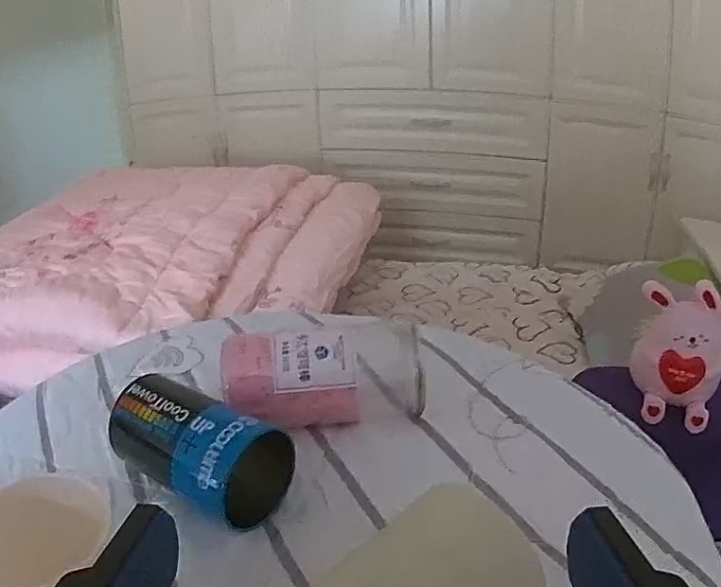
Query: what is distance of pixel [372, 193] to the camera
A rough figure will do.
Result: About 166 centimeters.
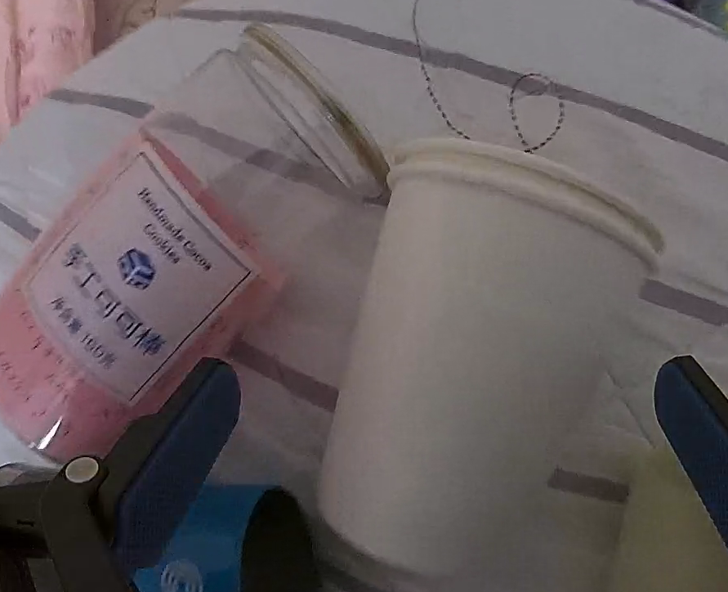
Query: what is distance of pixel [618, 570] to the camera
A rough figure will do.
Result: About 13 centimeters.
